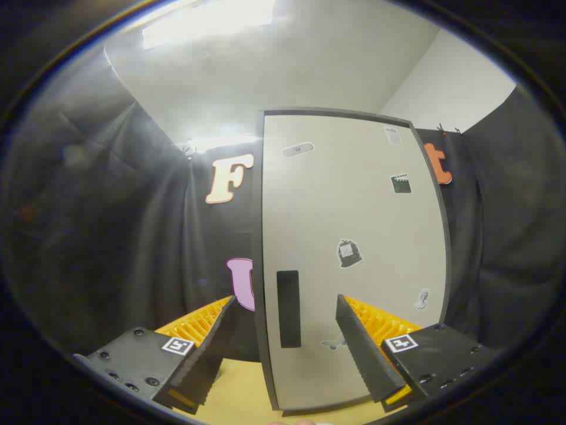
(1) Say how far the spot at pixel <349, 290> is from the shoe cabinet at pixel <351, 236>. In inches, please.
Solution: Approximately 3.4 inches
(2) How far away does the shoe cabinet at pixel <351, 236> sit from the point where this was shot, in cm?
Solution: Approximately 25.5 centimetres
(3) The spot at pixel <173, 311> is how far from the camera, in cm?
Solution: Approximately 66.1 centimetres
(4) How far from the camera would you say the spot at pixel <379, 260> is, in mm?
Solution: Approximately 245 millimetres
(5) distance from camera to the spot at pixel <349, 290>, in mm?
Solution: Approximately 233 millimetres
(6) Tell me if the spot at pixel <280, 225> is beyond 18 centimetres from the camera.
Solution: Yes
